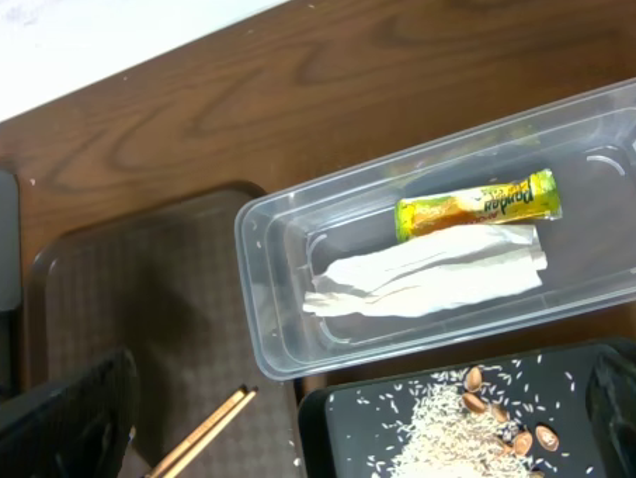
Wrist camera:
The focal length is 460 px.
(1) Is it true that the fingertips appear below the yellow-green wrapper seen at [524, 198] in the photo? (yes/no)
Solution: yes
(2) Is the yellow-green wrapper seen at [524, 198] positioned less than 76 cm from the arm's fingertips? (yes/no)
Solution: yes
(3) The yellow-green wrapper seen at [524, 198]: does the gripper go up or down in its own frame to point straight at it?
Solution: down
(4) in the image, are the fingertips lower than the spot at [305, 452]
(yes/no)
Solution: no
